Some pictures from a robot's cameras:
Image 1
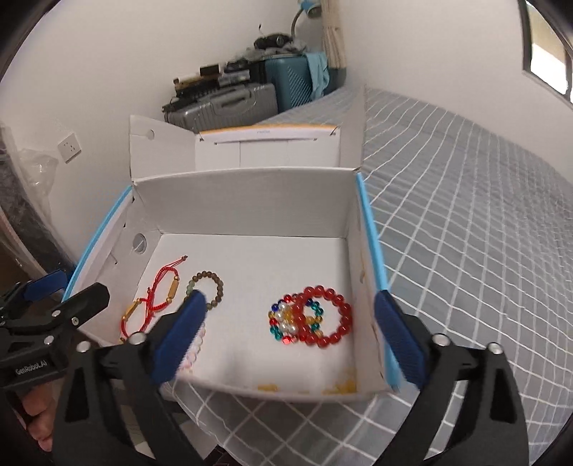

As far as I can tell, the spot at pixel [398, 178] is 45.9 centimetres from the camera.
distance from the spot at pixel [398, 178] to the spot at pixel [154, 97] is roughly 94.1 centimetres
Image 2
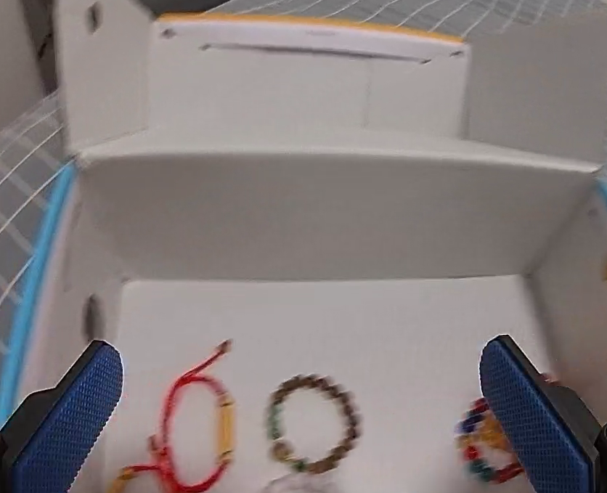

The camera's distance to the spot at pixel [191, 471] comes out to 23.4 centimetres.
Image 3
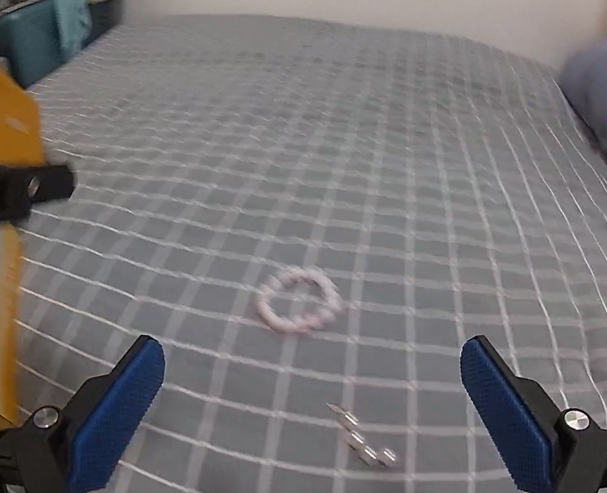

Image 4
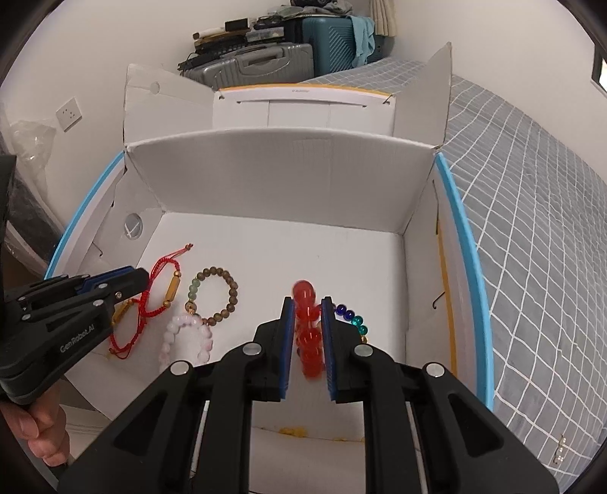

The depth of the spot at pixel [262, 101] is 36.2 centimetres.
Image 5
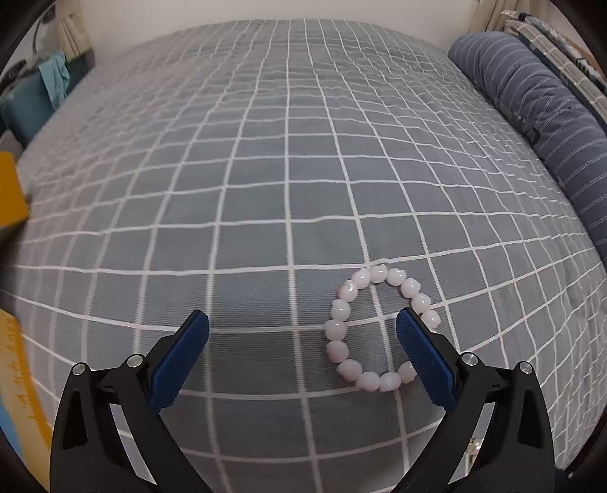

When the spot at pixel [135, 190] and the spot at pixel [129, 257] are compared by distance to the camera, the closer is the spot at pixel [129, 257].
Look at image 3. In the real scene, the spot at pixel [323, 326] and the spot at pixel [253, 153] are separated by 30.6 centimetres, point to point.
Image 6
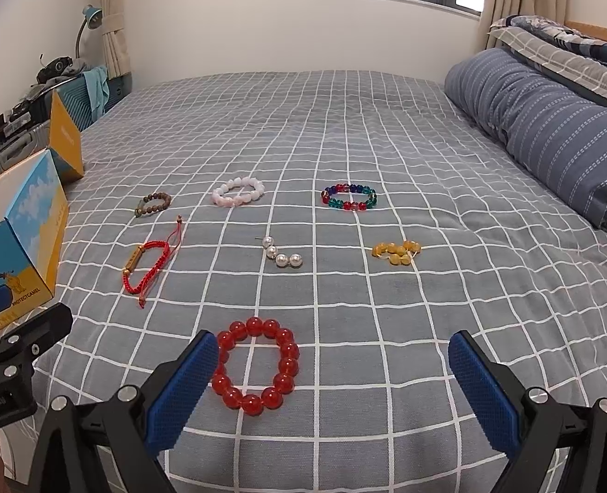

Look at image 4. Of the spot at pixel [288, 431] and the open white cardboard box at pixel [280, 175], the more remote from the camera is the open white cardboard box at pixel [280, 175].
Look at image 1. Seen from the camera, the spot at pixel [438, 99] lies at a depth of 75.7 centimetres.
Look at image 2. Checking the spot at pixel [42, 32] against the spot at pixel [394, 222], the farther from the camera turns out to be the spot at pixel [42, 32].
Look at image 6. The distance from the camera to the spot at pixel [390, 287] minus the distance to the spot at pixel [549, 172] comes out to -13.3 centimetres.
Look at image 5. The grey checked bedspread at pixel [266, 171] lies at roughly 18.4 centimetres from the camera.
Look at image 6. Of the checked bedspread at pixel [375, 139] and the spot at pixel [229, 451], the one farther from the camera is the checked bedspread at pixel [375, 139].
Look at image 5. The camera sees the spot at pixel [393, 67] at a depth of 41.4 centimetres.
